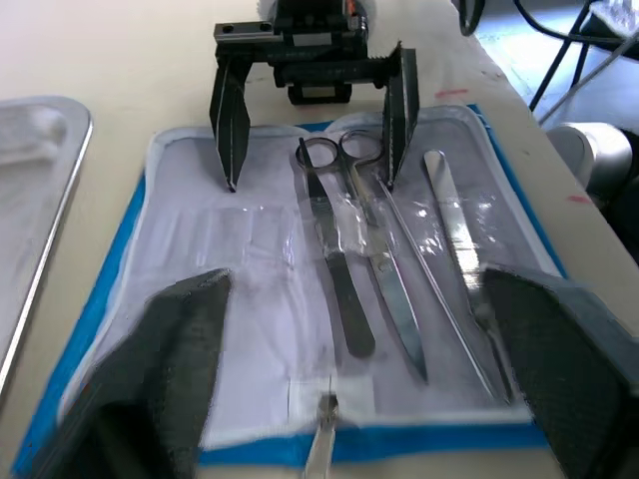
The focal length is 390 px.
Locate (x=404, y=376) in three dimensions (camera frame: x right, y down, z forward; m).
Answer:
(0.028, 0.046, 0.129)

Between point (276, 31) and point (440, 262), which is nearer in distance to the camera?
point (440, 262)

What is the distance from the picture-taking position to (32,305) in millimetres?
158

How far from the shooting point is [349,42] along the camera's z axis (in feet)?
0.646

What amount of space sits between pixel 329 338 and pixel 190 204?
9.8 cm

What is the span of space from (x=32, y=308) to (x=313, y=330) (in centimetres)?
11.5

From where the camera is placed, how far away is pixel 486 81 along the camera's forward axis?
0.245 metres

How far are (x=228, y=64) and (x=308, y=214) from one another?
9.1cm

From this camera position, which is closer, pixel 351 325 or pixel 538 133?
pixel 351 325

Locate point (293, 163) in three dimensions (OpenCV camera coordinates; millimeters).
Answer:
(-14, -38, 202)

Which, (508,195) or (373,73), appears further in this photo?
(373,73)

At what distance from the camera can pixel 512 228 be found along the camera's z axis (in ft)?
0.544

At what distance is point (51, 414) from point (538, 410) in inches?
5.67

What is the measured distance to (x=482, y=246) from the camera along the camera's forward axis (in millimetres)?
161

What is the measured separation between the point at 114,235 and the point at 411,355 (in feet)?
0.471

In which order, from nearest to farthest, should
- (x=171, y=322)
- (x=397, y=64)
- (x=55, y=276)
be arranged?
(x=171, y=322)
(x=55, y=276)
(x=397, y=64)

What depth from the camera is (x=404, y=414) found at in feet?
0.398

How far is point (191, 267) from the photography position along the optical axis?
16.3 centimetres

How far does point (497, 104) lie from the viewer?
0.228m

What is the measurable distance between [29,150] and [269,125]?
5.70 inches

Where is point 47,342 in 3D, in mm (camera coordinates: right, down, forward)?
(-104, 40, 148)

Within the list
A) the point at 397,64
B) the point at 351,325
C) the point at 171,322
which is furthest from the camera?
the point at 397,64

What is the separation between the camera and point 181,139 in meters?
0.219
